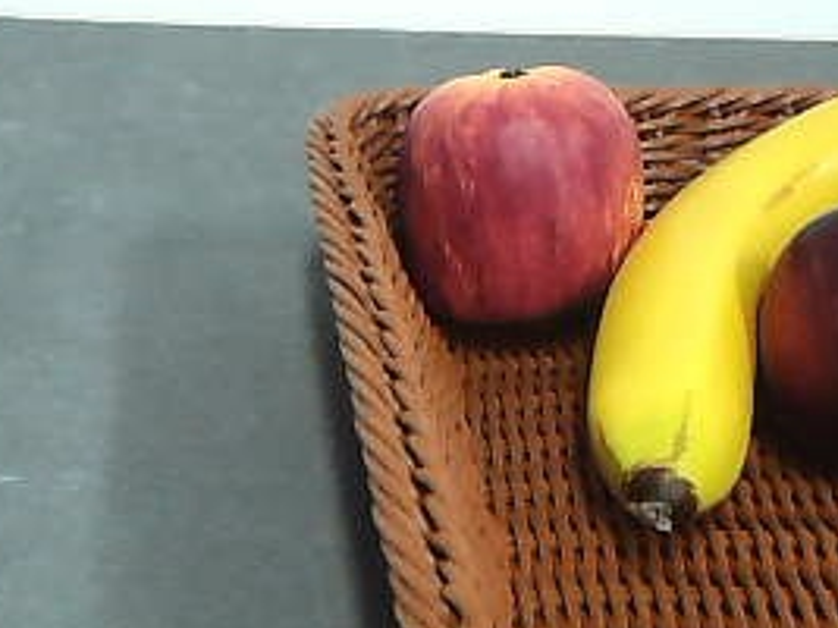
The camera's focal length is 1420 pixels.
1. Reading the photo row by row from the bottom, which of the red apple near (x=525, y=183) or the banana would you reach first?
the banana
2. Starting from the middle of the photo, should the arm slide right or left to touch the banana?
right
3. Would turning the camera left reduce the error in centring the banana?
no
